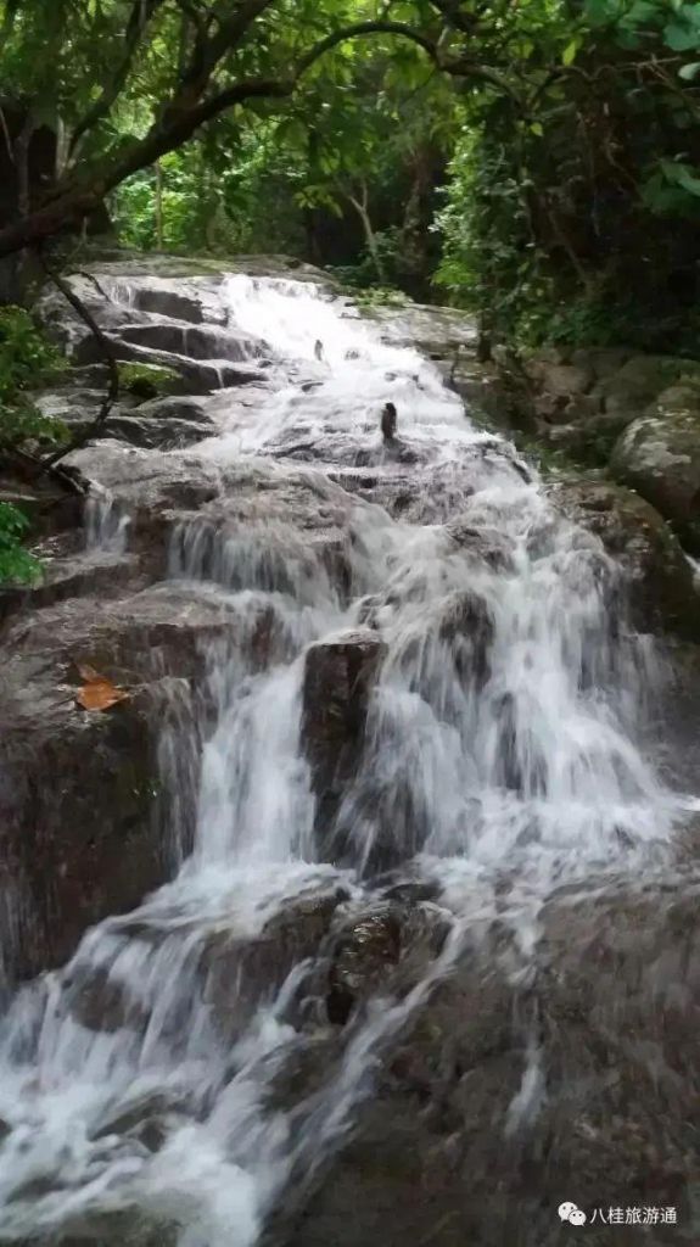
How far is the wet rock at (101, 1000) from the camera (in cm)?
394.9
